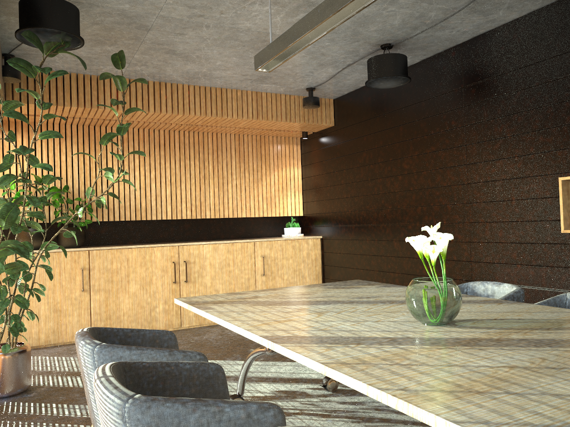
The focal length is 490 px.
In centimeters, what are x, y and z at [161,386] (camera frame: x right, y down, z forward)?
(-56, 78, 223)

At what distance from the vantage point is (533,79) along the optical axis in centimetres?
483

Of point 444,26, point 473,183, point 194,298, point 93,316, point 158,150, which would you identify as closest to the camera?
point 194,298

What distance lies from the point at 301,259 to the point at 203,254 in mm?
1695

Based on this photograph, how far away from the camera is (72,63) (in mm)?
5863

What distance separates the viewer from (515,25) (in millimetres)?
4995

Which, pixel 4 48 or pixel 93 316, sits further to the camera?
pixel 93 316

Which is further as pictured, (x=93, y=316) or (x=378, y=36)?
(x=93, y=316)

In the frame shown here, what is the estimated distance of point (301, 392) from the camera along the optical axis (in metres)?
4.37

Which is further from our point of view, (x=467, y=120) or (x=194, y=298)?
(x=467, y=120)

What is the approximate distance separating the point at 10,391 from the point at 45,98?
3446 millimetres

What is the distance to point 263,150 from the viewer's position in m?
8.64

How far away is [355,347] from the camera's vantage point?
2.21 metres

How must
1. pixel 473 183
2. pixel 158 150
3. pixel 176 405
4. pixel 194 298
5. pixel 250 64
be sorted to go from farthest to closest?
pixel 158 150 > pixel 250 64 > pixel 473 183 > pixel 194 298 > pixel 176 405

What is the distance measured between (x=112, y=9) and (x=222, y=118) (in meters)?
2.79

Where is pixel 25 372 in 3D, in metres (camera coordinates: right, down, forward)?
(-2.42, 1.49, 4.62)

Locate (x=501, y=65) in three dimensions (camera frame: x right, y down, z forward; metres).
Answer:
(2.26, -1.55, 5.15)

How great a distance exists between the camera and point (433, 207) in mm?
6071

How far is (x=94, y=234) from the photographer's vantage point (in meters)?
7.51

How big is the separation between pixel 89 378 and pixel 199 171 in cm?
587

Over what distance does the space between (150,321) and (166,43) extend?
3842 mm

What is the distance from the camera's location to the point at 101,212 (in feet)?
24.2

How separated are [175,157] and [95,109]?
1809mm
